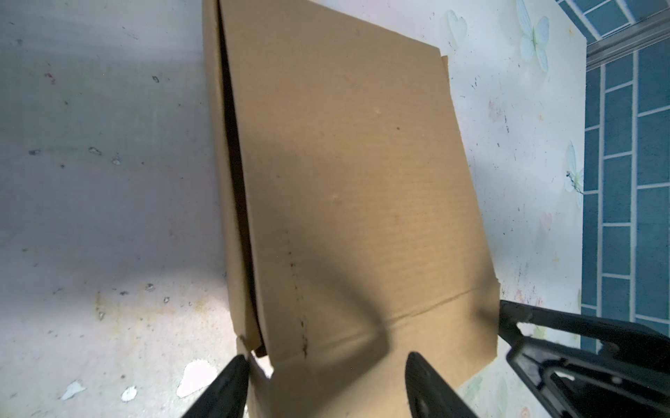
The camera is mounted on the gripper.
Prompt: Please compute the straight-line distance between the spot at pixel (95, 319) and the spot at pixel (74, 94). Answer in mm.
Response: Looks like 106 mm.

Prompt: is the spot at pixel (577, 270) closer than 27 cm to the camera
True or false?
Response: false

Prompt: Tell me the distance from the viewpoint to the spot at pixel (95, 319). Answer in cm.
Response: It's about 12.0 cm away.

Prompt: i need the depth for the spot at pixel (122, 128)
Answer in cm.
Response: Looks like 12.6 cm.

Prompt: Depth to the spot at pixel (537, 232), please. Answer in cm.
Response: Its depth is about 35.5 cm.

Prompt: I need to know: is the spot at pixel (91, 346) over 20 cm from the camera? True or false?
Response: false

